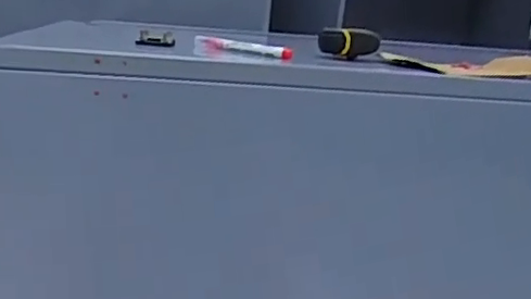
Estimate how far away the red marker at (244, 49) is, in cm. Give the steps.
Edges: (195, 39), (293, 53)
Physical size parallel to the image plane ≈ 10.8 cm
Size in pixels = √((293 - 195)² + (53 - 39)²) = 99 px
Focal length ≈ 650 px
Depth = focal length · physical size / size in pixels = 650 · 10.8 / 99 = 70.9 cm
